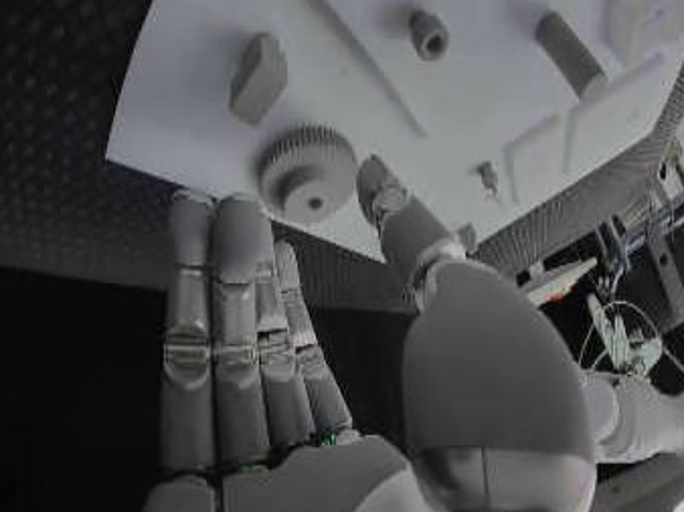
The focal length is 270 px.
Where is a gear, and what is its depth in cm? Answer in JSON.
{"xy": [304, 173], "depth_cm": 14.0}
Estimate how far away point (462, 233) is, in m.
0.30
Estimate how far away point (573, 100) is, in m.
0.15
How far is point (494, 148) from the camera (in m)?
0.19
